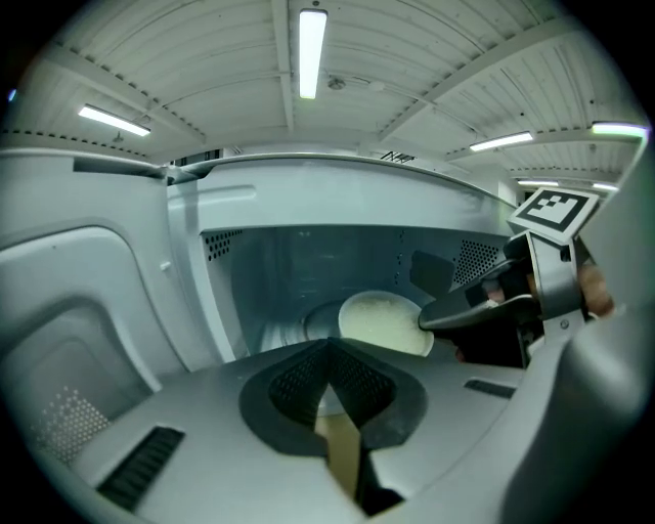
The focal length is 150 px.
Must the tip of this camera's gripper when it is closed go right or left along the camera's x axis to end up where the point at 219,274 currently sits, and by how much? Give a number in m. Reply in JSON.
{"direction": "left", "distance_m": 0.082}

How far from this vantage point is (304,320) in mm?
270

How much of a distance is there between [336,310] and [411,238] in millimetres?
214

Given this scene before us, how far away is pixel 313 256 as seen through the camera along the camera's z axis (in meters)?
0.36

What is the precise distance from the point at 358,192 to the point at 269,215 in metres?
0.05

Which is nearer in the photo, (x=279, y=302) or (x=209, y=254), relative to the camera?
(x=209, y=254)

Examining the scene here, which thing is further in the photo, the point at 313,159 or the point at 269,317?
the point at 269,317

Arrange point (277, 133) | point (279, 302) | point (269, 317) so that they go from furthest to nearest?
point (277, 133), point (279, 302), point (269, 317)

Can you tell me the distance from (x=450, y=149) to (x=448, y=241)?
4788 mm

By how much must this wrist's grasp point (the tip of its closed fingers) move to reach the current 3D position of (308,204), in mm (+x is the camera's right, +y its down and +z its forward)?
(-17, -83, -33)

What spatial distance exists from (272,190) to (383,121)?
3.66 m

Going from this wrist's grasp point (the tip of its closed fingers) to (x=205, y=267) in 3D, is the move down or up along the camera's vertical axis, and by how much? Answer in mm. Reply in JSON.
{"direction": "up", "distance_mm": 49}

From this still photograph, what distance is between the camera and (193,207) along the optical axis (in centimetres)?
6.6

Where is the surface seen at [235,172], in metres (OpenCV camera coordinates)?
(-0.046, -0.045, 0.066)

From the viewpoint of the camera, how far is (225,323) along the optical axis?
9.9 cm

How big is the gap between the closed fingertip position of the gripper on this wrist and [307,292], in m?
0.26

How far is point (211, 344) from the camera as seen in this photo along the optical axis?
84mm

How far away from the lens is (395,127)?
7.395 ft

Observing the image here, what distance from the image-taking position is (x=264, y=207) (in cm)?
7.4

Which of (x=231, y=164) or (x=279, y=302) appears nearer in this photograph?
(x=231, y=164)

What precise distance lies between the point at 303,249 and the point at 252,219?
27.7cm

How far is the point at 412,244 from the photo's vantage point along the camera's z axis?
29.3 cm

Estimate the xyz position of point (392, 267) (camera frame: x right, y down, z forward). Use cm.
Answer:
(16.6, 1.7, 37.2)

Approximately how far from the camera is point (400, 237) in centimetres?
33.2

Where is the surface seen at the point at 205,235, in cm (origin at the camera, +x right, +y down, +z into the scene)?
(-7.0, -1.5, 7.6)

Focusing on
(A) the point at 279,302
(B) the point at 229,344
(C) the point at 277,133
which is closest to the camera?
(B) the point at 229,344

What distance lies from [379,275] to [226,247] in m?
0.35
